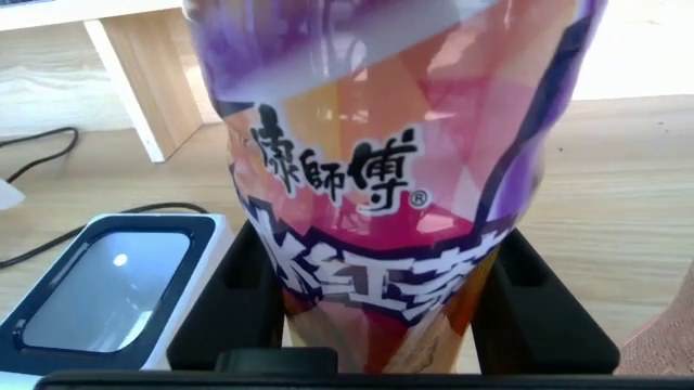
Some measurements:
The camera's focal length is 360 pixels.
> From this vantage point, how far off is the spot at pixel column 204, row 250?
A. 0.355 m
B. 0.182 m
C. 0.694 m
B
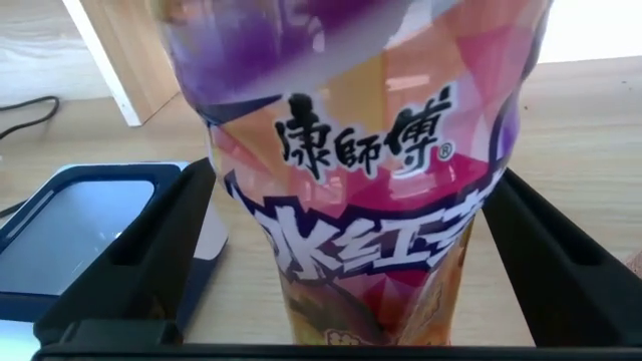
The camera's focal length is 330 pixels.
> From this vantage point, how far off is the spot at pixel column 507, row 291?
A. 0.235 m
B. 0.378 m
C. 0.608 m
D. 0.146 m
D
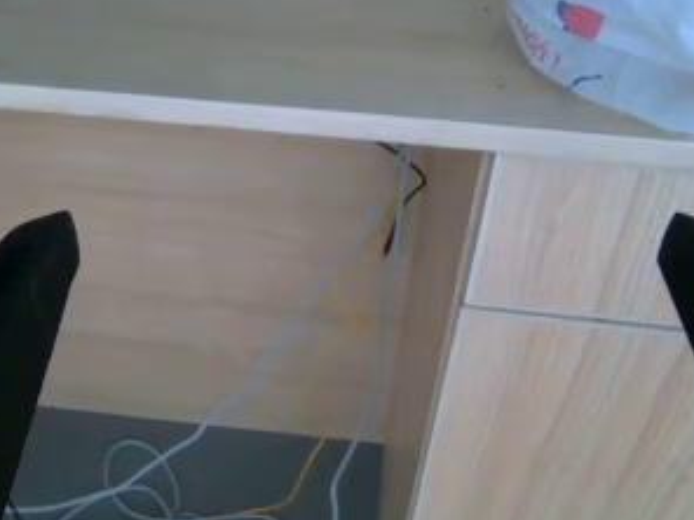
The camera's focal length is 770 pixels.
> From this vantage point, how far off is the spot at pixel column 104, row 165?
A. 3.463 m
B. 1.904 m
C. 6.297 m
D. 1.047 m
D
